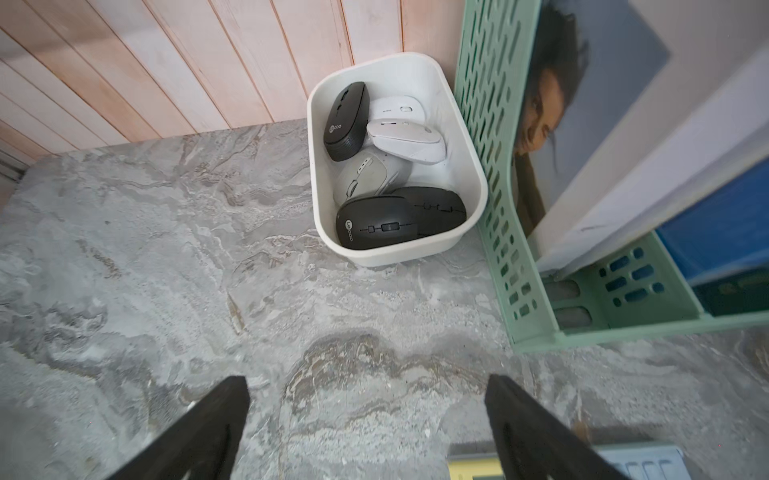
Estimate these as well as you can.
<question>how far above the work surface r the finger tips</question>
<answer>17.9 centimeters</answer>
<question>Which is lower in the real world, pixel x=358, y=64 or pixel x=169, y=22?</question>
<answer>pixel x=358, y=64</answer>
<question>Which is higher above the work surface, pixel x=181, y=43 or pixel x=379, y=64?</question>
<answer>pixel x=181, y=43</answer>
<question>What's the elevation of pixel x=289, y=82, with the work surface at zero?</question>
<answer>6.0 centimeters</answer>
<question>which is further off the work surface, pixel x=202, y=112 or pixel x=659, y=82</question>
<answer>pixel x=659, y=82</answer>
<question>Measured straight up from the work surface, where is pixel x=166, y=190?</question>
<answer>0.0 centimeters</answer>
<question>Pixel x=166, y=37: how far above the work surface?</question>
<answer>13.3 centimeters</answer>
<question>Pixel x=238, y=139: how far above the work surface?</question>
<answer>0.0 centimeters</answer>
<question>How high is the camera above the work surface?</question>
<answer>28.5 centimeters</answer>
